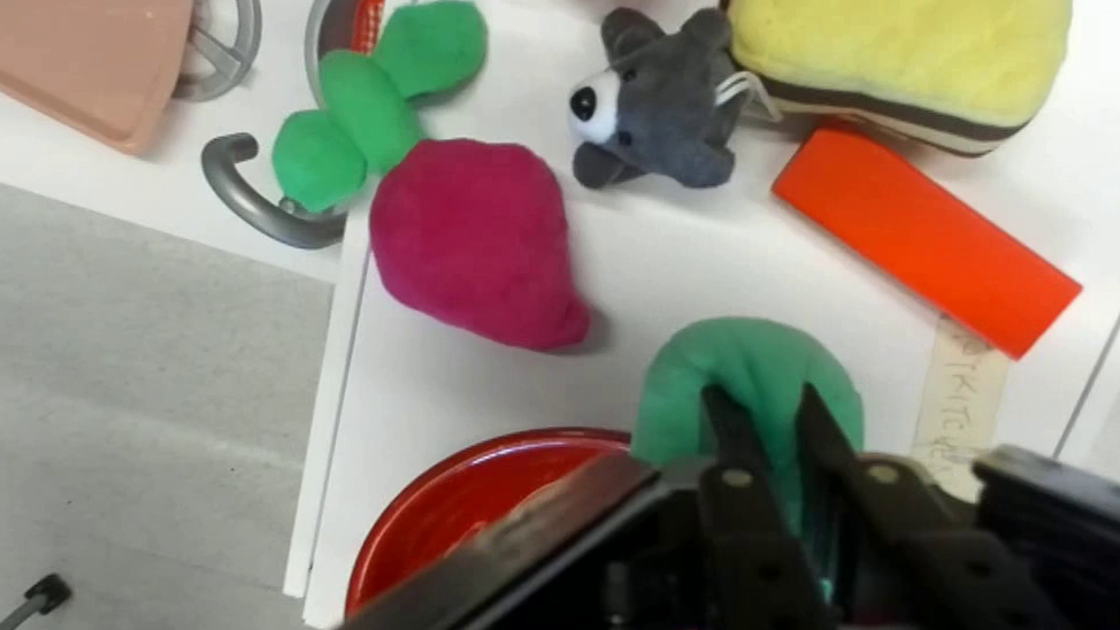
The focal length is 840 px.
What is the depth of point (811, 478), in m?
0.145
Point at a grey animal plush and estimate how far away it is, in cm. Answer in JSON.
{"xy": [653, 122], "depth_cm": 21.7}
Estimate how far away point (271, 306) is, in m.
1.216
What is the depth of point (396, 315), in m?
0.296
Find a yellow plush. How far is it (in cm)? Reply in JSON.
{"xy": [899, 36], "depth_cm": 20.6}
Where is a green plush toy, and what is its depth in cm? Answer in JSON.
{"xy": [342, 141], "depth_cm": 26.2}
